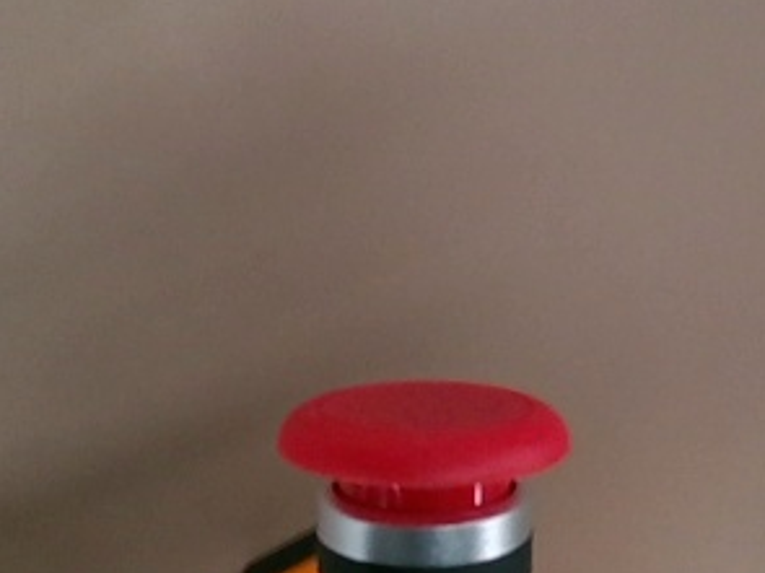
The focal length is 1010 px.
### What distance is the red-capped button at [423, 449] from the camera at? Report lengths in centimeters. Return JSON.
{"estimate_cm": 12.7}

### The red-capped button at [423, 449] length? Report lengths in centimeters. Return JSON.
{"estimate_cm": 3.8}

